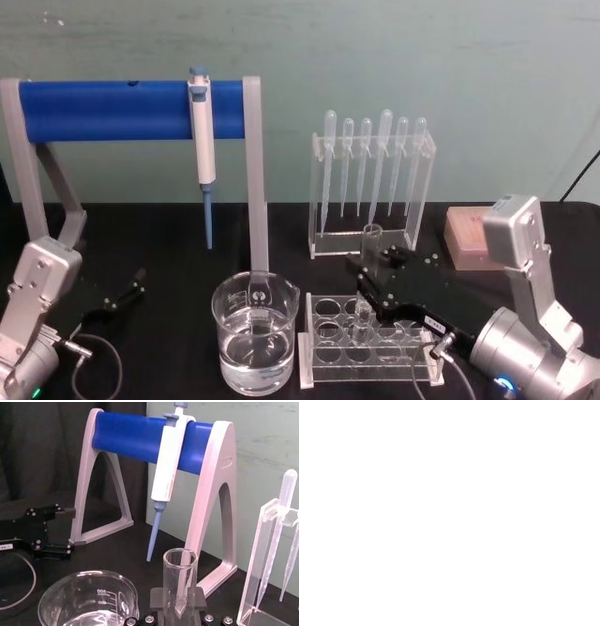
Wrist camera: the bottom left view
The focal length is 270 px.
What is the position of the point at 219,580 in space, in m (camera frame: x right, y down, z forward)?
(0.123, 0.118, 0.473)

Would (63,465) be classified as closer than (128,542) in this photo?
No

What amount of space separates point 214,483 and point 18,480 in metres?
0.67

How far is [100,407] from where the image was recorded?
0.88 metres

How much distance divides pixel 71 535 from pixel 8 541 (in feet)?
0.69

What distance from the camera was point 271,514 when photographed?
0.31 meters

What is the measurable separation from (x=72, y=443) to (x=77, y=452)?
3.6 centimetres

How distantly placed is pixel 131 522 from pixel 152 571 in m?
0.19

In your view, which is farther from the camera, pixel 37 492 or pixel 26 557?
pixel 37 492

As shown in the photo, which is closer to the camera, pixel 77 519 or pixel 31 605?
pixel 31 605

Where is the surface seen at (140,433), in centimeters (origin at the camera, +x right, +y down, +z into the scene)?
(-1.4, -13.1, 43.7)

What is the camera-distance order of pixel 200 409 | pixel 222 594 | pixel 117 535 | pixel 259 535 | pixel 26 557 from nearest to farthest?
pixel 259 535 → pixel 222 594 → pixel 26 557 → pixel 117 535 → pixel 200 409

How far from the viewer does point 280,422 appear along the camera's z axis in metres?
0.66

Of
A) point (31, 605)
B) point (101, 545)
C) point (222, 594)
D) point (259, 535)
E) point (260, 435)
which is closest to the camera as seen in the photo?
point (259, 535)

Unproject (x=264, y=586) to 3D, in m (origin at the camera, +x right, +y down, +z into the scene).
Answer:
(0.153, 0.097, 0.351)

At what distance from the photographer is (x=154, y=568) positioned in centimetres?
52.9

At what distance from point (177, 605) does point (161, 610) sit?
0.01 m

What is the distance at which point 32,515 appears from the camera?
42.7 cm

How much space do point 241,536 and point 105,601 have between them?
63.2 centimetres

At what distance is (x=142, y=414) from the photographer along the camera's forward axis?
954 mm

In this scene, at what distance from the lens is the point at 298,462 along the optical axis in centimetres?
65.8

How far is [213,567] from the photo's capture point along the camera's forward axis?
53.1 cm

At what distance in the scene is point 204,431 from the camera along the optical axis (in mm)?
358
